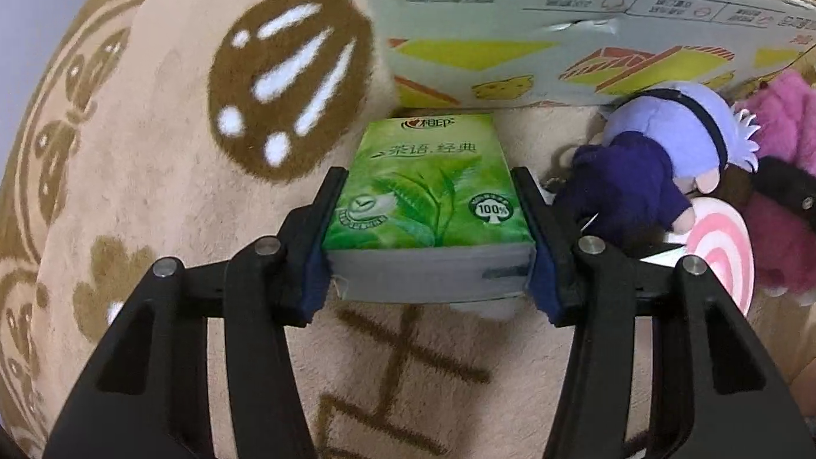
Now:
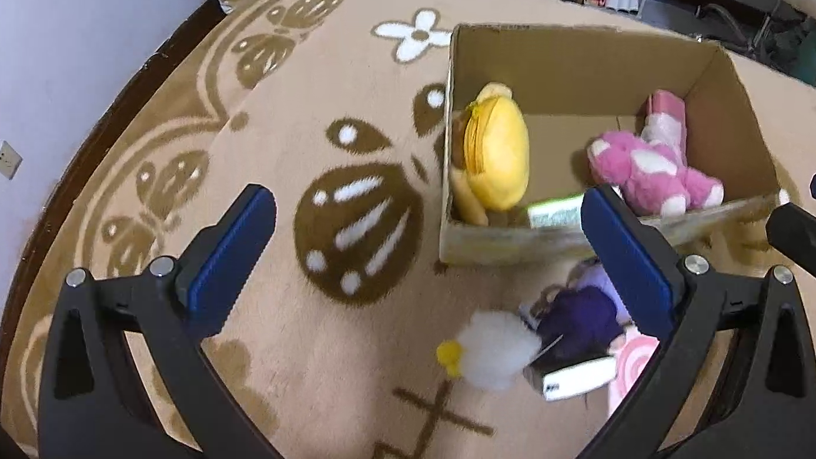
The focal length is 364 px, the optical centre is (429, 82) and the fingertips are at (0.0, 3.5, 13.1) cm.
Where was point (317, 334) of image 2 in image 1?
[234, 228]
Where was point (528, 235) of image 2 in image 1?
out of view
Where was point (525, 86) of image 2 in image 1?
out of view
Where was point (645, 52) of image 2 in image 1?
out of view
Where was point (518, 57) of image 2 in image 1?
out of view
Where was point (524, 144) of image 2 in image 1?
out of view
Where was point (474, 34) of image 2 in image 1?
out of view
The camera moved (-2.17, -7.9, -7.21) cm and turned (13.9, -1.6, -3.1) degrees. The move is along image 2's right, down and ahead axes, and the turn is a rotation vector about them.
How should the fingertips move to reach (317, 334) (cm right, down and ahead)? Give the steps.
Match in image 1: (234, 228)
Lens distortion: large, but it has little effect on this depth
Without the rotation = (234, 228) rotated by (-13.9, 1.6, 3.1) degrees = (210, 328)
Shift in x = 210 - 317 = -107 px
Pixels from centre = 210 - 429 = -219 px
Depth = (focal length * move right - pixels from centre * move ahead) / shift = (364 * (-2.17) - (-219) * (-7.21)) / (-107) = (-789.88 - 1578.99) / (-107) = -2368.87 / (-107) = 22.1 cm
Right of the camera: about -8.6 cm
Down from the camera: about 19.3 cm
From the fingertips = (right, down, depth) - fingertips = (-8.6, 19.3, 22.1) - (0.0, 3.5, 13.1) = (-8.6, 15.8, 9.0) cm
Between the fingers? no
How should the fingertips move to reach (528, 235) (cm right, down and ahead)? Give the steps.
Match in image 1: out of view, so can't triangulate
Depth: about 16.6 cm
Right of the camera: about 5.0 cm
Down from the camera: about 7.7 cm
From the fingertips = (right, down, depth) - fingertips = (5.0, 7.7, 16.6) - (0.0, 3.5, 13.1) = (5.0, 4.2, 3.5) cm
Between the fingers? no
